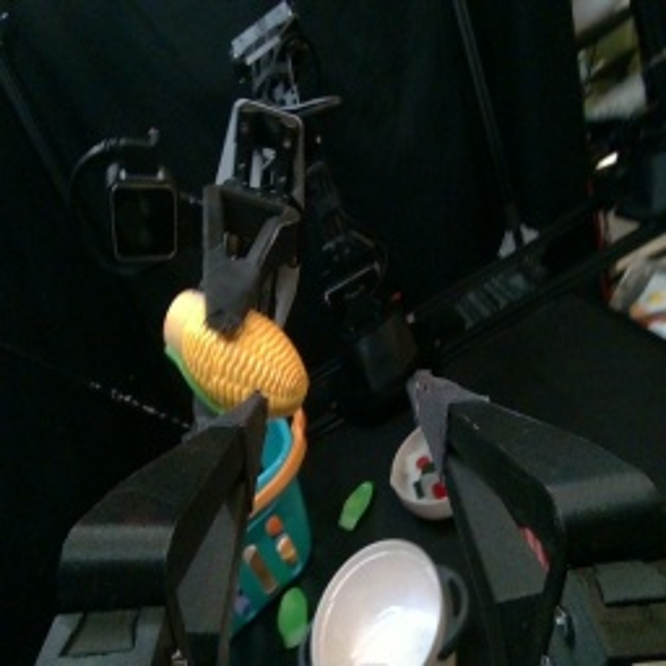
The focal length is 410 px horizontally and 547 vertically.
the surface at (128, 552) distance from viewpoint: 2.8in
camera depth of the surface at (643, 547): 2.8in
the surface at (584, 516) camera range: 2.8in
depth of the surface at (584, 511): 2.8in
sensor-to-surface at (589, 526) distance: 2.8in
